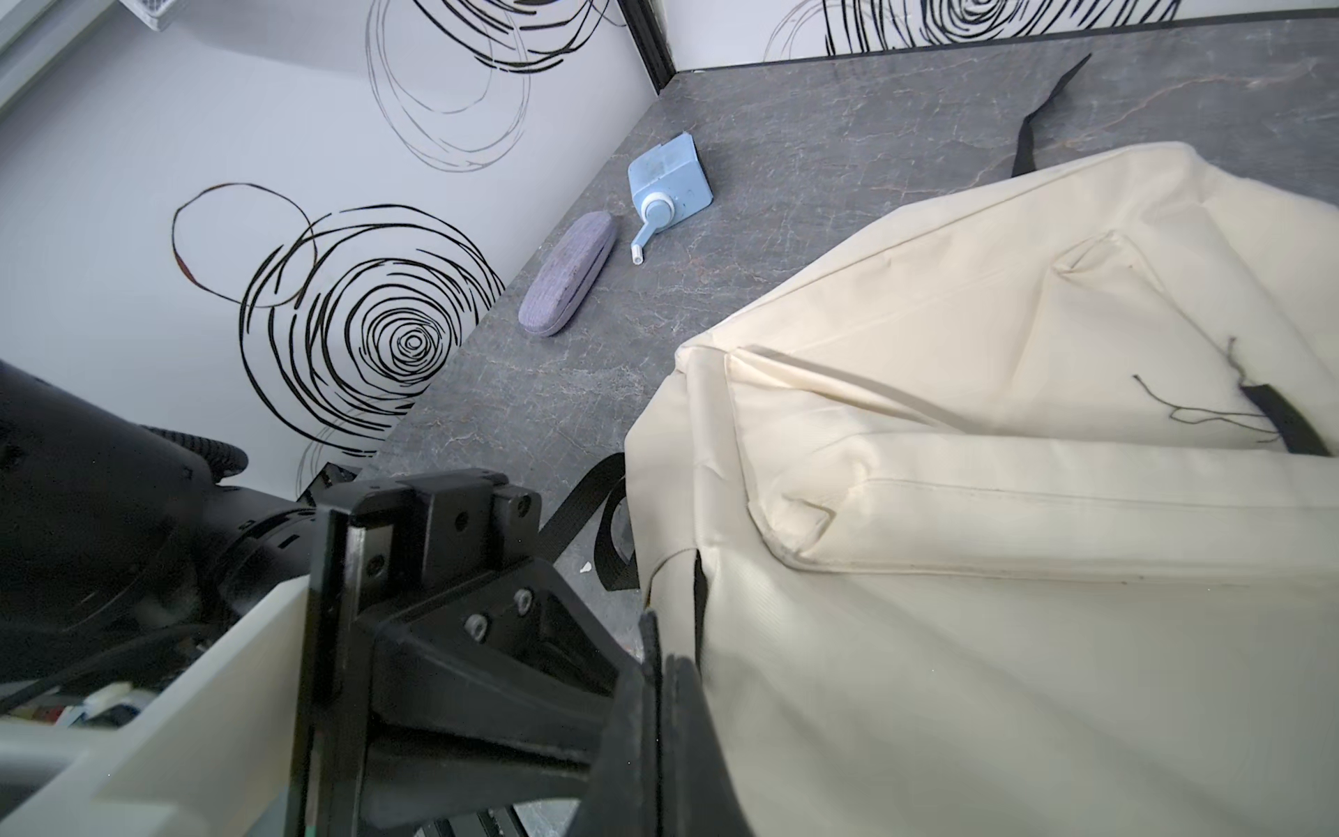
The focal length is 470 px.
Input: What does the purple pencil case located at (574,263) measure across?
Output: Around 5.9 cm
Input: Kindly provide the distance between the purple pencil case located at (574,263) and the light blue pencil sharpener located at (667,181).
Output: Around 12.7 cm
Input: how long the purple pencil case located at (574,263) in real life
Output: Around 15.9 cm
Input: What's the camera depth reading for the purple pencil case located at (574,263)?
Output: Around 51.4 cm
Input: What distance is the light blue pencil sharpener located at (667,181) from the camera at?
Output: Around 48.5 cm
